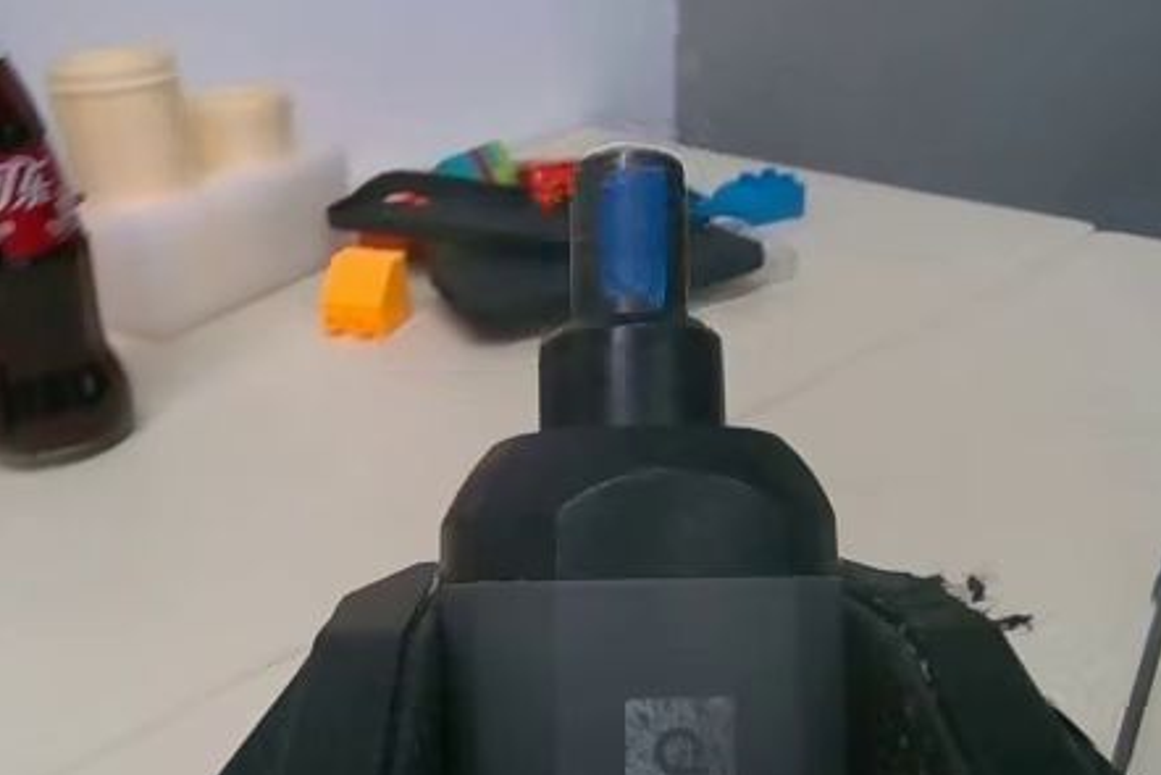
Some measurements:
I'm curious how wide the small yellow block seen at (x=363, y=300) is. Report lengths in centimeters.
around 3.9 cm
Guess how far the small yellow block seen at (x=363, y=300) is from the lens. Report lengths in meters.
around 0.479 m
